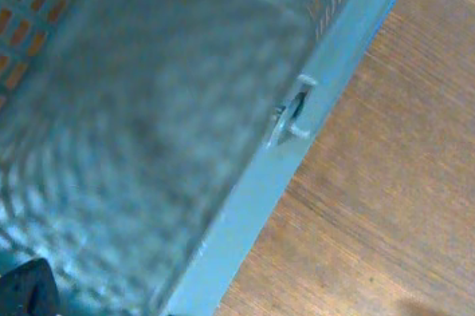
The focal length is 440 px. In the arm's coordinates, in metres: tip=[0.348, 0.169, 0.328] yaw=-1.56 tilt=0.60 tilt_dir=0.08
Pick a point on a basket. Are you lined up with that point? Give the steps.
Basket: pixel (106, 32)
Where the gripper would land if lowered straight down: (288, 210)
Offset right in the picture ≈ -0.178 m
Offset up in the picture ≈ 0.171 m
Picture right, in the arm's axes = (cos(yaw), sin(yaw)) = (cos(-1.56), sin(-1.56)) = (0.011, -1.000)
Picture up, in the arm's axes = (-sin(yaw), cos(yaw)) = (1.000, 0.011)
Move = offset right × picture right + offset up × picture up = -0.178 × (0.011, -1.000) + 0.171 × (1.000, 0.011) = (0.169, 0.180) m
Target = tip + move = (0.348, 0.169) + (0.169, 0.180) = (0.517, 0.349) m
Distance to move = √(0.169² + 0.180²) = 0.247 m
Lined up (within 0.02 m)? 0.247 ≥ 0.02, so no
